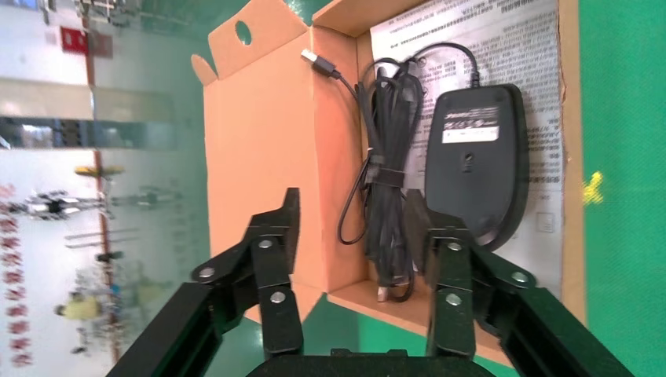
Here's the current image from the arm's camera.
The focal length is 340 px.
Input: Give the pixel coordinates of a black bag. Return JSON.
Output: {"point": null}
Input: Depth of the surface at (x=488, y=269) from the viewer? Answer in centimetres. Roughly is fine. Return JSON.
Output: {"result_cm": 11}
Input: Find the black mouse. Give the pixel, then the depth in centimetres. Return JSON.
Output: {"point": [475, 161], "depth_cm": 19}
